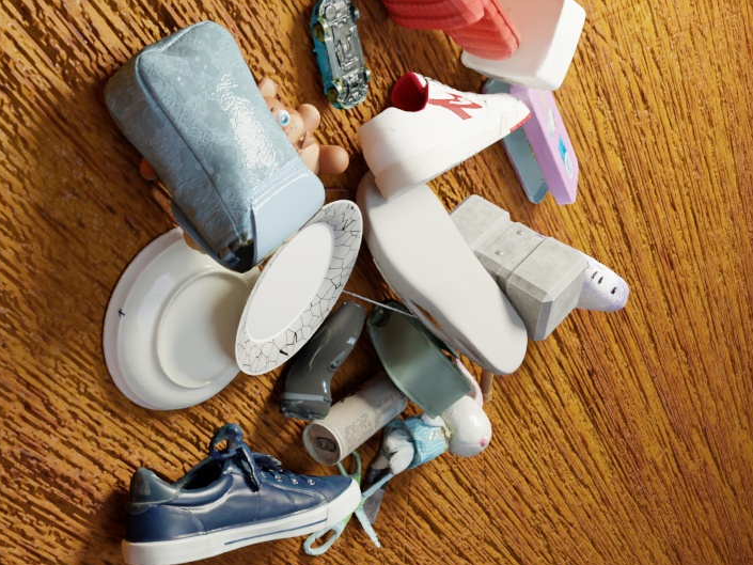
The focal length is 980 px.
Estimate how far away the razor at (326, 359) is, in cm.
102.8
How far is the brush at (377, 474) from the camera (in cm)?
122.0
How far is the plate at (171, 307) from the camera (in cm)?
90.4
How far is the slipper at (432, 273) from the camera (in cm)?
105.4
